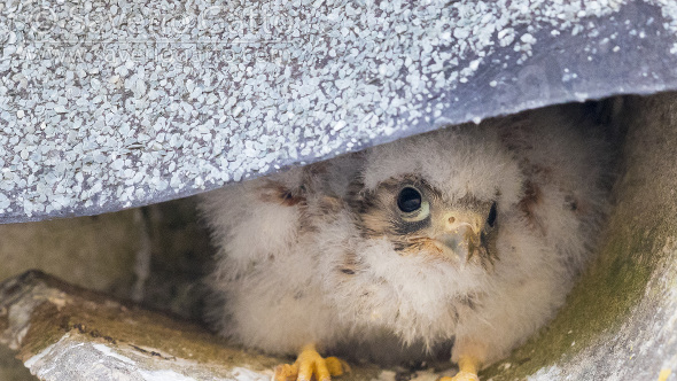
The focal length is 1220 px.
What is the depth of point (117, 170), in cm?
35.4
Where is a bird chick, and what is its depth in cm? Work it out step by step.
Pixel: (412, 247)
Opposite edges: (219, 302), (605, 195)
Size in pixels = sqrt((605 - 219)**2 + (302 - 195)**2) = 401 px
Real size ~ 14.5 cm
Depth = focal length * real size / size in pixels = 1220 * 14.5 / 401 = 44.1 cm
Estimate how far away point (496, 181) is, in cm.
42.4
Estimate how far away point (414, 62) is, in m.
0.337
